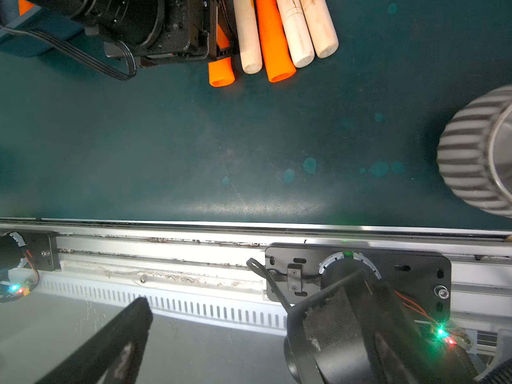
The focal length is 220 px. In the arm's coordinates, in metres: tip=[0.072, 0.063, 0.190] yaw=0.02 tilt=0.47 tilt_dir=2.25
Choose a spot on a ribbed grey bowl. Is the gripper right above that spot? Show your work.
Ribbed grey bowl: at (497, 149)
Spot straight below the gripper: (291, 219)
Error right in the image: about 0.153 m
Error up in the image: about 0.072 m
Image right, in the arm's axes = (cos(yaw), sin(yaw)) = (cos(0.02), sin(0.02)) = (1.000, 0.020)
Image up, in the arm's axes = (-sin(yaw), cos(yaw)) = (-0.020, 1.000)
Move = error right * image right + error up * image up = 0.153 * (1.000, 0.020) + 0.072 * (-0.020, 1.000) = (0.152, 0.075) m
Goal = tip + move = (0.072, 0.063) + (0.152, 0.075) = (0.224, 0.138) m
Length of the move = sqrt(0.152^2 + 0.075^2) = 0.169 m
Lined up (within 0.02 m)? 0.169 >= 0.02, so no
